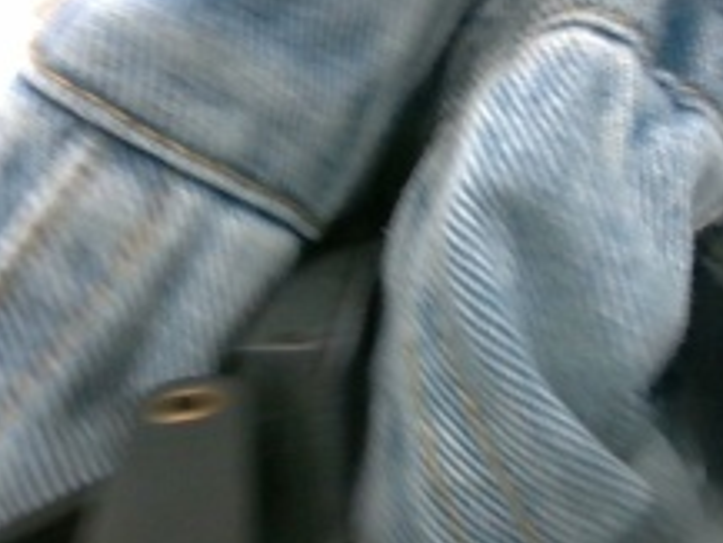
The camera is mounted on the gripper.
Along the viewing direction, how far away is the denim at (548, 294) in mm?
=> 78
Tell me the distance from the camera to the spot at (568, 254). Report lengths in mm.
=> 77
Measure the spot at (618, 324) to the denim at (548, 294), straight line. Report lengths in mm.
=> 9
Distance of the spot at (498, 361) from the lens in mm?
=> 77
